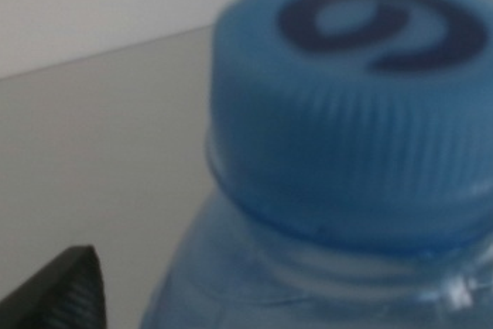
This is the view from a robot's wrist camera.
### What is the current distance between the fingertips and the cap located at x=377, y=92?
10 inches.

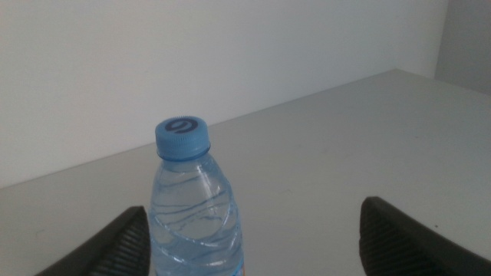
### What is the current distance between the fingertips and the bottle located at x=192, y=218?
4 inches.

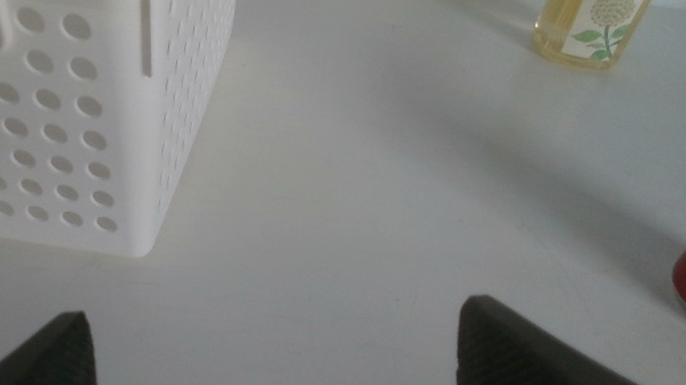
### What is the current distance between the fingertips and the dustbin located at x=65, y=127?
6 inches.

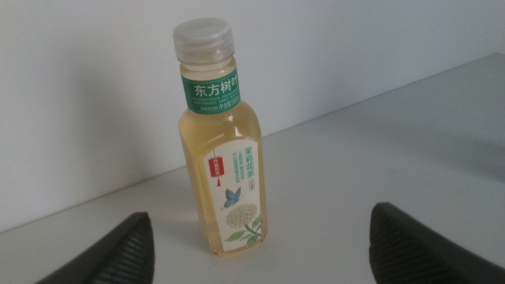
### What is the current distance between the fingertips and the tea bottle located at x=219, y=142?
6 inches.

